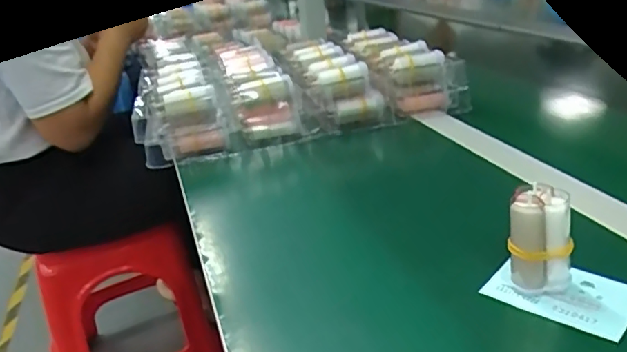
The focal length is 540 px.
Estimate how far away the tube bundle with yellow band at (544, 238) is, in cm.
34.8
